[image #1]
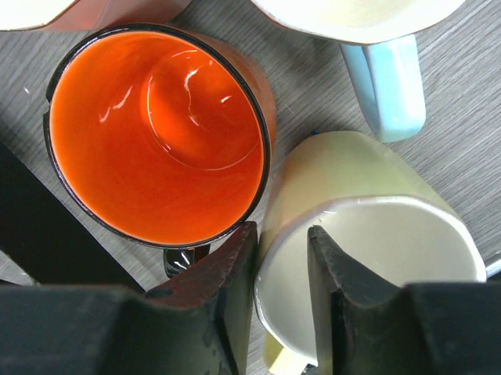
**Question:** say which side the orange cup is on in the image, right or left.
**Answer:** left

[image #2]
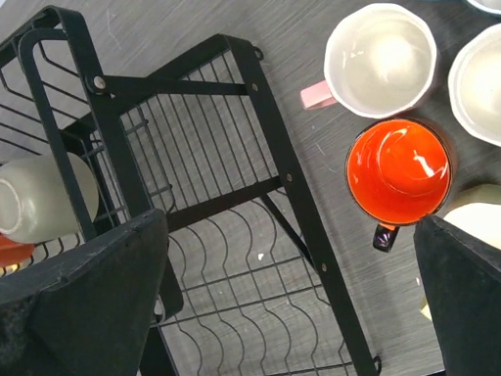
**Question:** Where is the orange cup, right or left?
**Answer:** right

